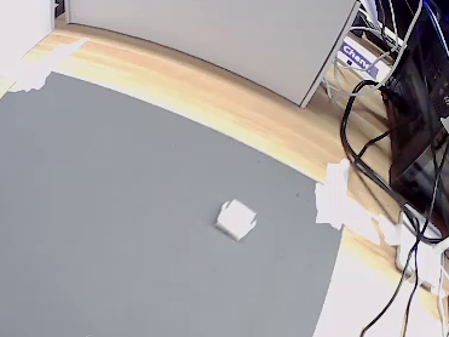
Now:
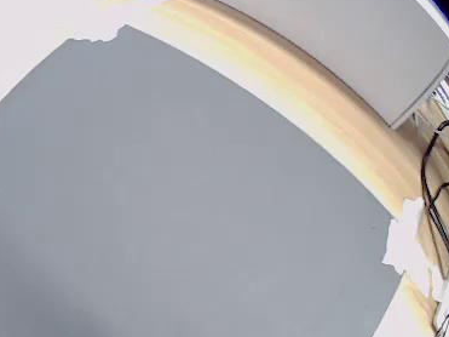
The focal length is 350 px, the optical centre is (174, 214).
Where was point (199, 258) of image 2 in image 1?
[144, 250]
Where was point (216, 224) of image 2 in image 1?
[152, 220]
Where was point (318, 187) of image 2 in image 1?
[236, 172]
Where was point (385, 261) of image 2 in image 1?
[319, 220]
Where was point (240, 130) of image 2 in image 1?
[158, 141]
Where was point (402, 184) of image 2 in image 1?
[321, 152]
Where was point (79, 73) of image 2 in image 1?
[19, 120]
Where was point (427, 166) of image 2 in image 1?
[347, 129]
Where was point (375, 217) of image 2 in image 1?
[299, 185]
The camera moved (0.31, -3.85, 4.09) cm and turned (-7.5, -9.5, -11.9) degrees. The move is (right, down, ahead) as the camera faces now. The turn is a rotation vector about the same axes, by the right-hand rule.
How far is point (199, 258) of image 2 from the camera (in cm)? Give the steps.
Same point in image 1: (144, 250)
Lens distortion: small
Corrected for the turn = (144, 250) rotated by (7.5, 9.5, 11.9) degrees = (200, 203)
Disparity in y = 203 - 258 = -55 px
Pixels from centre = 203 - 214 = -11 px
Depth = (focal length · move down - pixels from centre · move ahead) / disparity = (350 · (-3.85) - (-11) · 4.09) / (-55) = (-1347.5 - (-44.99)) / (-55) = -1302.51 / (-55) = 23.7 cm
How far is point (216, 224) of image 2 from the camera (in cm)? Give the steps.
Same point in image 1: (152, 220)
Lens distortion: small
Corrected for the turn = (152, 220) rotated by (7.5, 9.5, 11.9) degrees = (214, 176)
Disparity in y = 176 - 224 = -48 px
Pixels from centre = 176 - 214 = -38 px
Depth = (focal length · move down - pixels from centre · move ahead) / disparity = (350 · (-3.85) - (-38) · 4.09) / (-48) = (-1347.5 - (-155.42)) / (-48) = -1192.08 / (-48) = 24.8 cm
